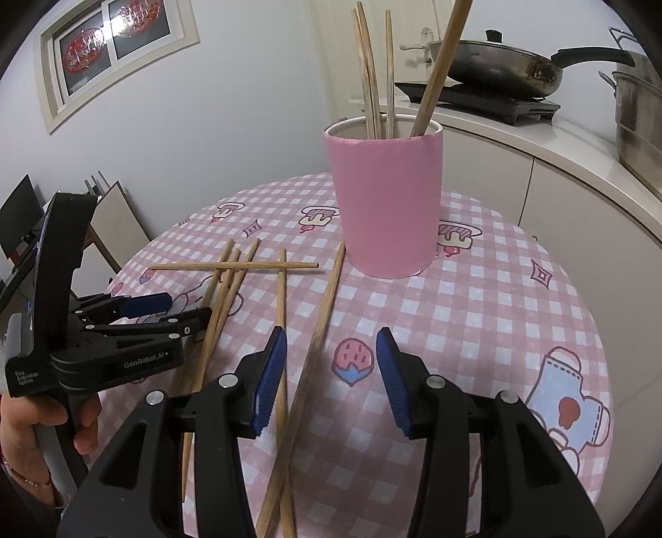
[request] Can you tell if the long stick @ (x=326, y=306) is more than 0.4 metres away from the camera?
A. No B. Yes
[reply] A. No
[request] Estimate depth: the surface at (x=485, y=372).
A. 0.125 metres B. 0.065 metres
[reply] A. 0.125 metres
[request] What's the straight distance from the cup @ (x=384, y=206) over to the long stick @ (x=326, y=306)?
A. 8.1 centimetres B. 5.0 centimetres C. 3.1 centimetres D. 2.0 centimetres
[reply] A. 8.1 centimetres
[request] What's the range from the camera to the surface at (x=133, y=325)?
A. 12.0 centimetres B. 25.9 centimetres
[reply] A. 12.0 centimetres
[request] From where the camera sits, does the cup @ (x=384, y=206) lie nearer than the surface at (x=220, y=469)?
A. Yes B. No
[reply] B. No
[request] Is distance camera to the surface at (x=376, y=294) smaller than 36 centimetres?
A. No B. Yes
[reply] B. Yes
